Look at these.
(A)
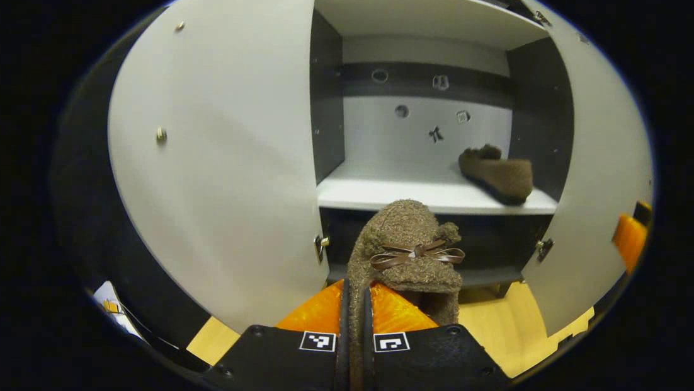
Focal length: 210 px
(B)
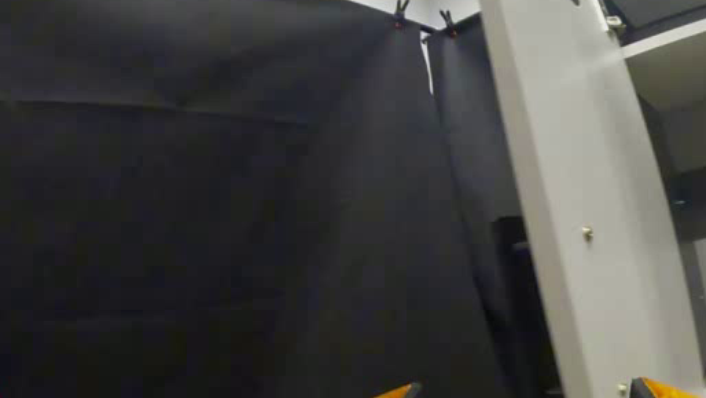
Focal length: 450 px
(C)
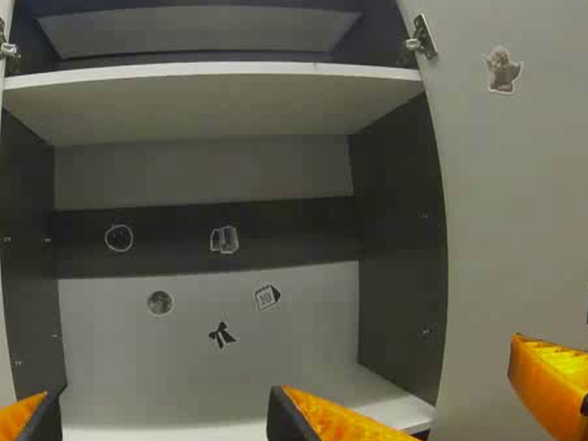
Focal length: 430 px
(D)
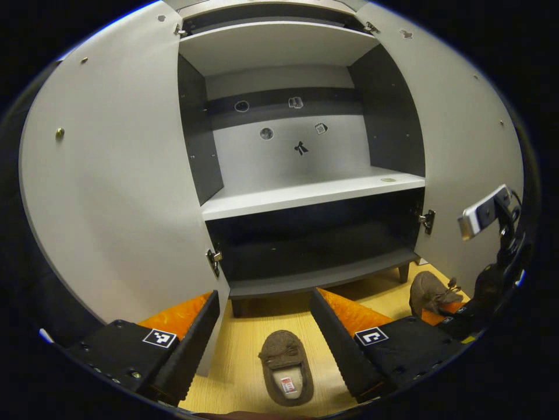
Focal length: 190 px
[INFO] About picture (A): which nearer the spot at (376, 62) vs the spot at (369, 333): The spot at (369, 333).
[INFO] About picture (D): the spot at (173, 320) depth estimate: 0.08 m.
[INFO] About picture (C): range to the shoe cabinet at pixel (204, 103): 0.48 m.
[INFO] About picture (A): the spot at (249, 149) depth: 0.21 m.
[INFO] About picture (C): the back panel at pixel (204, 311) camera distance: 0.61 m.
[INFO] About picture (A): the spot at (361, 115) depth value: 0.55 m.
